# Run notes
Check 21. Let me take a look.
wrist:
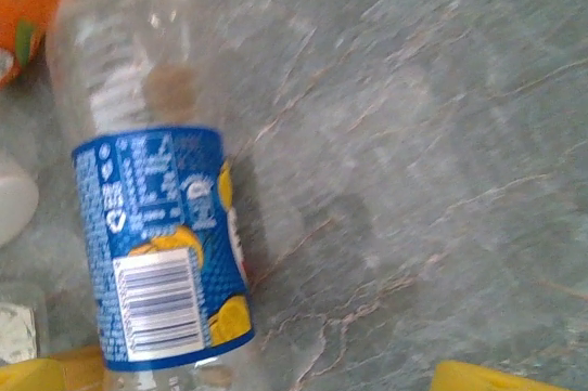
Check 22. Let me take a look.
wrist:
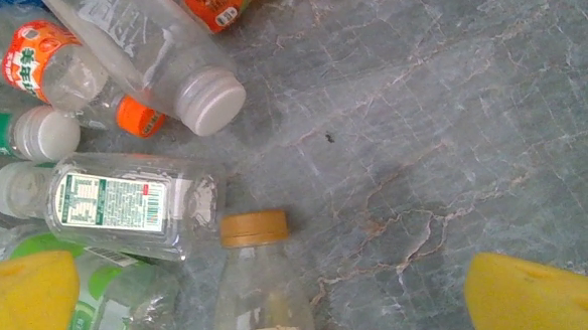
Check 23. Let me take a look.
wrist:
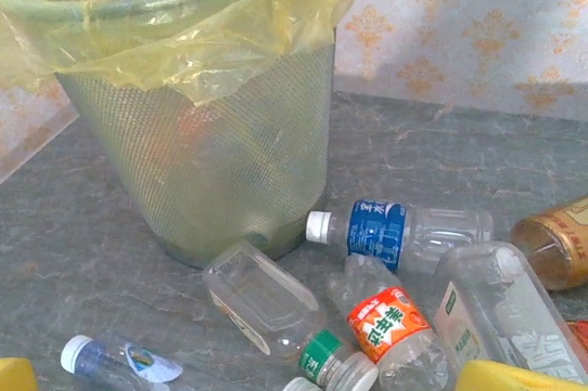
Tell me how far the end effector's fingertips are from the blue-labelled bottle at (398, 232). 307 mm
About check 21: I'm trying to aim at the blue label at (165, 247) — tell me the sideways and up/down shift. left by 25 mm, up by 7 mm
